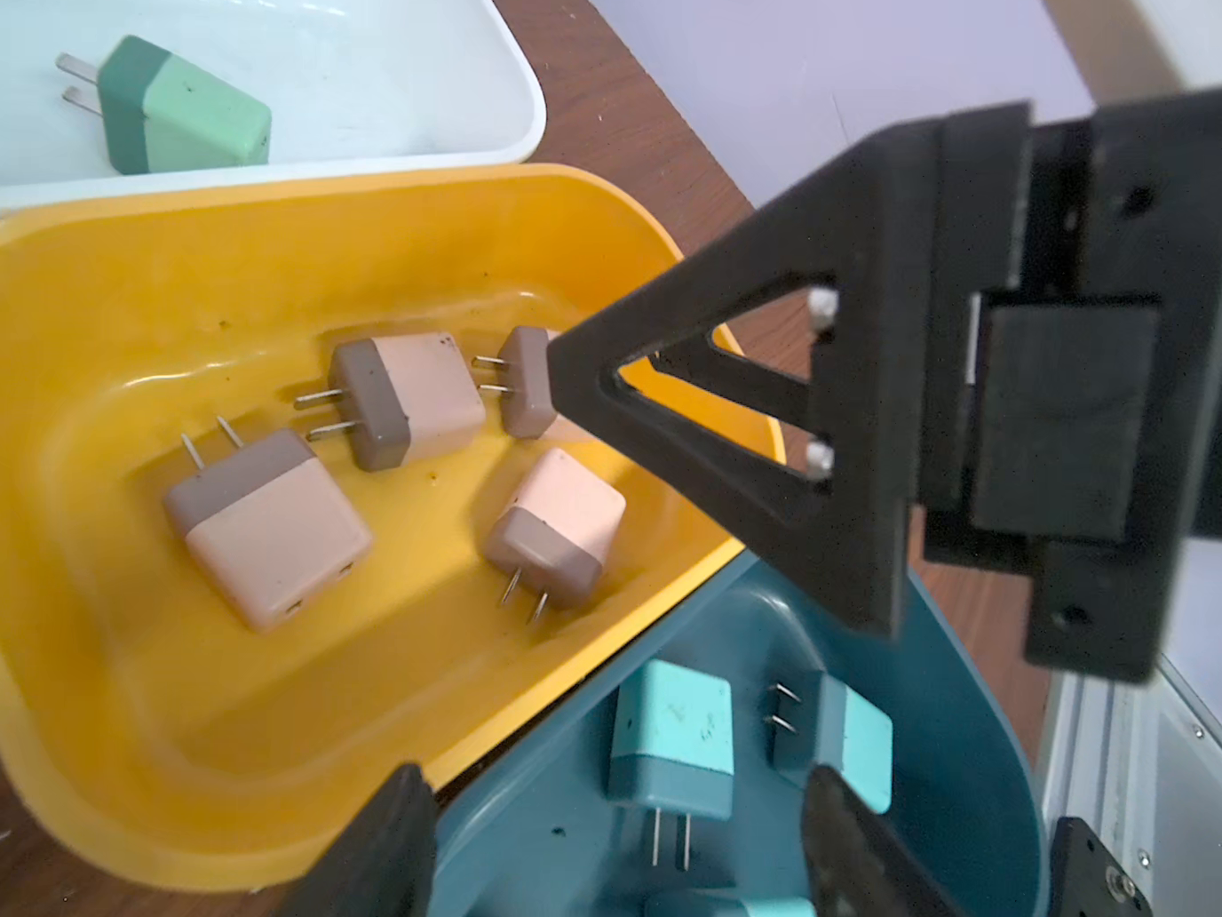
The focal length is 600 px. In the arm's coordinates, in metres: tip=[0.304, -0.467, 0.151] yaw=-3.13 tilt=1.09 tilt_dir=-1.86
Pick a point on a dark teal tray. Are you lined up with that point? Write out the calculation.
Dark teal tray: pixel (982, 743)
Going straight down, the gripper lands at: (480, 794)
Error right in the image ≈ 0.217 m
Error up in the image ≈ 0.019 m
Image right, in the arm's axes = (cos(yaw), sin(yaw)) = (cos(-3.13), sin(-3.13)) = (-1.000, -0.012)
Image up, in the arm's axes = (-sin(yaw), cos(yaw)) = (0.012, -1.000)
Move = error right * image right + error up * image up = 0.217 * (-1.000, -0.012) + 0.019 * (0.012, -1.000) = (-0.217, -0.022) m
Target = tip + move = (0.304, -0.467) + (-0.217, -0.022) = (0.087, -0.489) m
Length of the move = sqrt((-0.217)^2 + (-0.022)^2) = 0.218 m
Lined up (within 0.02 m)? 0.218 >= 0.02, so no
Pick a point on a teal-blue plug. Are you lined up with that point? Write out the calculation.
Teal-blue plug: pixel (671, 734)
Going straight down, the gripper lands at: (480, 794)
Error right in the image ≈ 0.079 m
Error up in the image ≈ 0.019 m
Image right, in the arm's axes = (cos(yaw), sin(yaw)) = (cos(-3.13), sin(-3.13)) = (-1.000, -0.012)
Image up, in the arm's axes = (-sin(yaw), cos(yaw)) = (0.012, -1.000)
Move = error right * image right + error up * image up = 0.079 * (-1.000, -0.012) + 0.019 * (0.012, -1.000) = (-0.079, -0.020) m
Target = tip + move = (0.304, -0.467) + (-0.079, -0.020) = (0.225, -0.487) m
Length of the move = sqrt((-0.079)^2 + (-0.020)^2) = 0.081 m
Lined up (within 0.02 m)? 0.081 >= 0.02, so no
